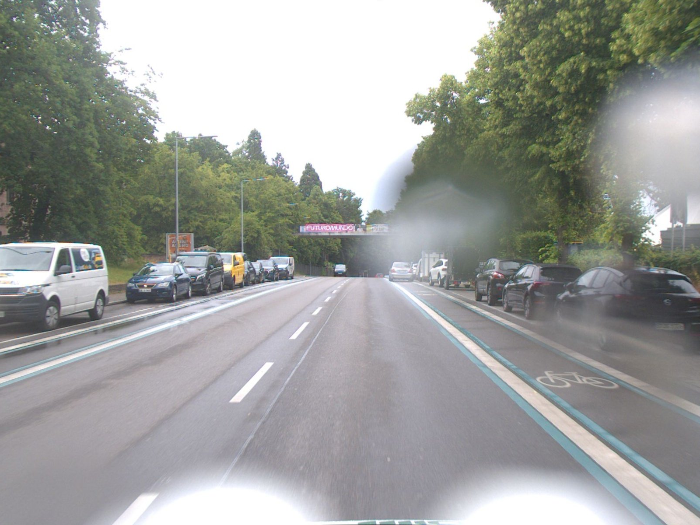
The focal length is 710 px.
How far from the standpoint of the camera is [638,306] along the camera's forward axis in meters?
11.9

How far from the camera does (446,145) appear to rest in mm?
34926

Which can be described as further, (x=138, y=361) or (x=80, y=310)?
(x=80, y=310)

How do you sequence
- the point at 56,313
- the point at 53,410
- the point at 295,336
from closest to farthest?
the point at 53,410
the point at 295,336
the point at 56,313

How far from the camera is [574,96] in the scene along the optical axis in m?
19.2

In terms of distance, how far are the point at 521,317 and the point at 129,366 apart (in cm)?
1095

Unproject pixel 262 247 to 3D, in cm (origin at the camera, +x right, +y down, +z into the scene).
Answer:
(-936, -149, 7641)

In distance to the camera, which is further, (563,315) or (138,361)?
(563,315)

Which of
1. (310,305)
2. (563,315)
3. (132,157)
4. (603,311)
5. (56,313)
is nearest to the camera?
(603,311)

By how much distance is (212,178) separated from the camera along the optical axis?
80.1m

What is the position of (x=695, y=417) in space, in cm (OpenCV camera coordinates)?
(343, 146, 688)

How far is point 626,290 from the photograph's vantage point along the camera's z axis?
39.7 ft

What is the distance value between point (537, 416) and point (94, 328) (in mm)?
12585

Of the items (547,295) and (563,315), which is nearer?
(563,315)

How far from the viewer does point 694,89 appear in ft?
60.0

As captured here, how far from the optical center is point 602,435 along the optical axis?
246 inches

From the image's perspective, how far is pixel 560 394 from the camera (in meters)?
8.08

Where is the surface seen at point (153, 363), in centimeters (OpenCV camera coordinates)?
(-292, 143, 1064)

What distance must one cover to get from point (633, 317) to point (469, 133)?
23777mm

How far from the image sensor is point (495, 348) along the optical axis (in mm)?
12096

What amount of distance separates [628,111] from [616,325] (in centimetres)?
969

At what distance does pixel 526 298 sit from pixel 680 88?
716 centimetres

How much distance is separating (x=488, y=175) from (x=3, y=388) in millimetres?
27758
